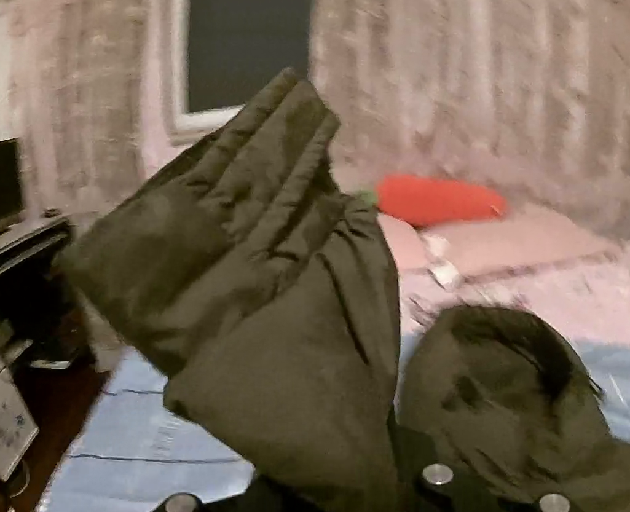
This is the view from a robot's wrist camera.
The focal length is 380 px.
Please report the distance between the lens and the spot at pixel (397, 220).
About 1.22m.
Please report the distance between the lens and the spot at pixel (410, 254).
About 1.06m.
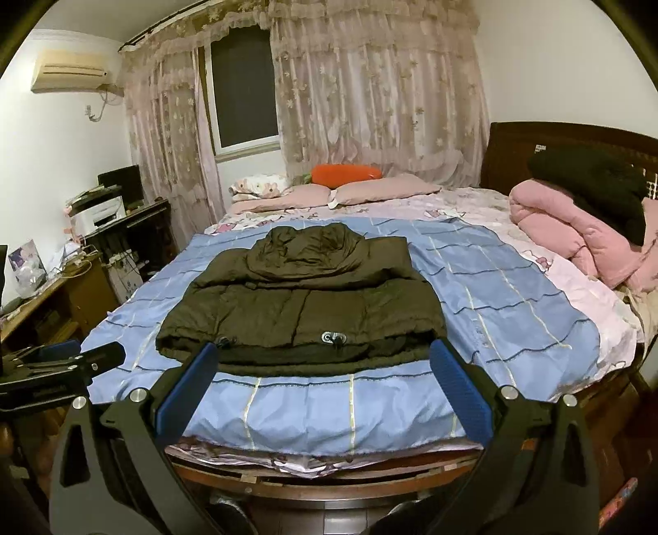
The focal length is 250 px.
Please report the distance between the lens and the spot at pixel (199, 201).
About 1.77m.
Please report the distance between the lens and the spot at pixel (263, 294).
About 0.58m.
